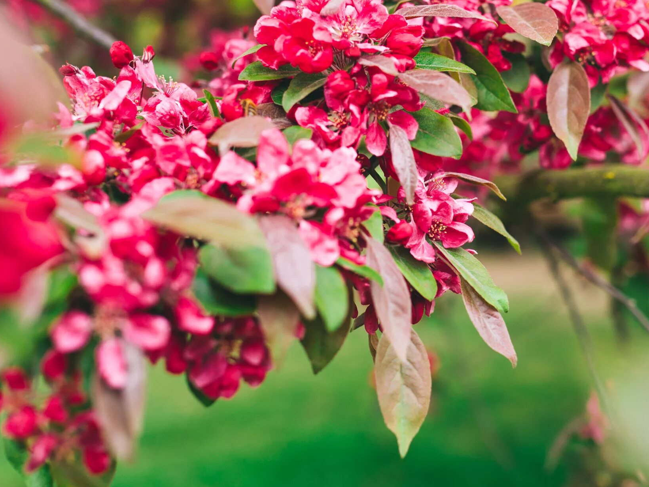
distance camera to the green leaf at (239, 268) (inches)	13
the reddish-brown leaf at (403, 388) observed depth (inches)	15
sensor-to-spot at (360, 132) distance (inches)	16
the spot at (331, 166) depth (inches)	14
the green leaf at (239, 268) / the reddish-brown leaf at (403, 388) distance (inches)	5
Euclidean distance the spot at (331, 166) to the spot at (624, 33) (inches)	9
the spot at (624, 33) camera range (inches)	19
